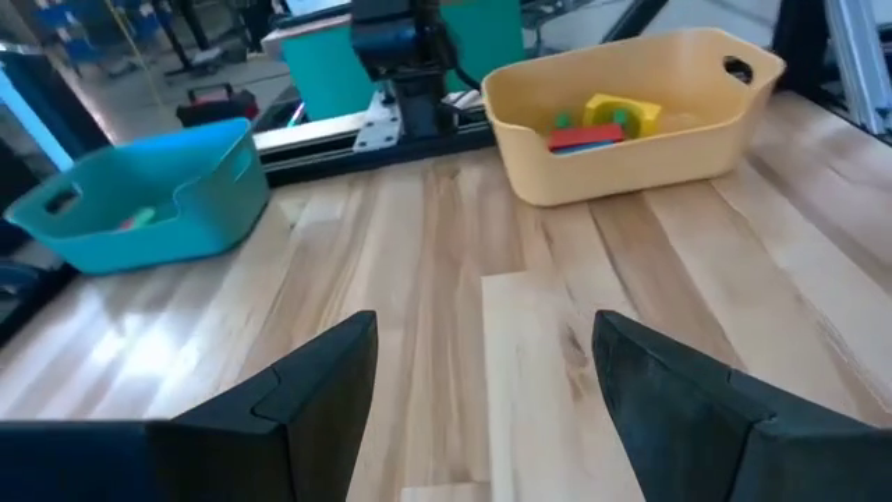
> Measure how far the yellow bin at [664, 70] and the red block at [577, 137] are from each other. Measure in centimeters. A rough figure will do. Answer in JSON.
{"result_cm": 11}
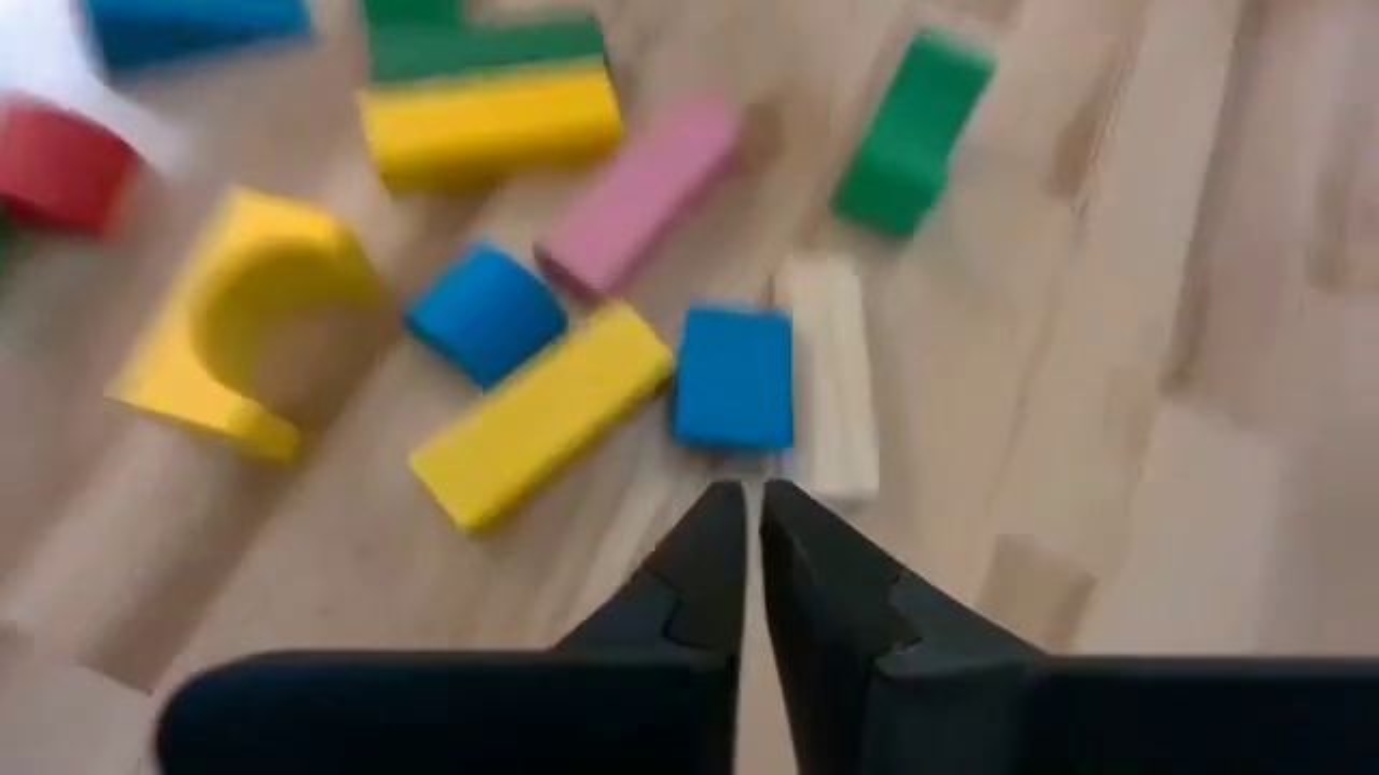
> Measure how far the red block at [70, 162] and the blue block at [485, 315] are from each other. Measure in centimeters. A rough figure will do. Answer in JSON.
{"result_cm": 12}
